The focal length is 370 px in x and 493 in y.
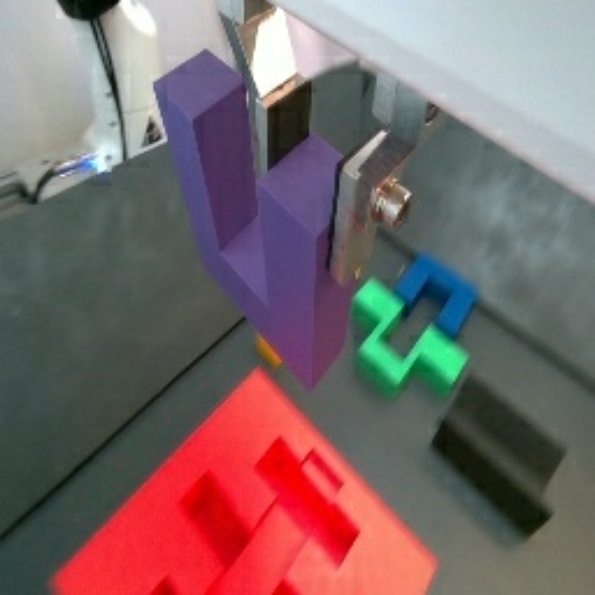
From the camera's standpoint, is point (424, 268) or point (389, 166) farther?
point (424, 268)

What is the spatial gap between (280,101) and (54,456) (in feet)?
1.287

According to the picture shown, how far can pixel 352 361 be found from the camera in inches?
19.99

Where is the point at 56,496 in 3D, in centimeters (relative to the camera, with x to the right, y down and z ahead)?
(-24.5, 15.5, 37.8)

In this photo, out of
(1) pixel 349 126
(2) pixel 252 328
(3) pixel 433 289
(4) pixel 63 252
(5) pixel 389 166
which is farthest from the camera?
(1) pixel 349 126

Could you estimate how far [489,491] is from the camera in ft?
1.329

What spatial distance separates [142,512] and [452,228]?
0.551m

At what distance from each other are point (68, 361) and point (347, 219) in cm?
38.4

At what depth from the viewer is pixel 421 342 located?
0.495 metres

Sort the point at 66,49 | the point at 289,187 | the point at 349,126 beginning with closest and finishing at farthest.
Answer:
the point at 289,187 → the point at 349,126 → the point at 66,49

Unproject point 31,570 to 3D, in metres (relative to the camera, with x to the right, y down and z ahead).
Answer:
(-0.244, 0.191, 0.340)

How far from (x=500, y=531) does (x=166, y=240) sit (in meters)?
0.465

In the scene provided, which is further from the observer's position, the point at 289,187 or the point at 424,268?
the point at 424,268

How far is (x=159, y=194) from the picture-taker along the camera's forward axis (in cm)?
45.7

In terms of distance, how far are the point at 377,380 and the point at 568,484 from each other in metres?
0.238

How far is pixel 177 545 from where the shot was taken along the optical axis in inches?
12.31

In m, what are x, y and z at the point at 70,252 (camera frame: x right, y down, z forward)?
(-0.241, -0.040, 0.397)

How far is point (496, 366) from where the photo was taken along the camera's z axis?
523 millimetres

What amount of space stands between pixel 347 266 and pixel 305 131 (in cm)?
4.5

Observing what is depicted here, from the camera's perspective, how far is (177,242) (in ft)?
1.545

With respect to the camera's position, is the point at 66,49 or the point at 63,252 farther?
the point at 66,49

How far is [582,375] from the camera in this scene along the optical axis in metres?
0.517

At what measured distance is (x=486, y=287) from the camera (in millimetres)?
582
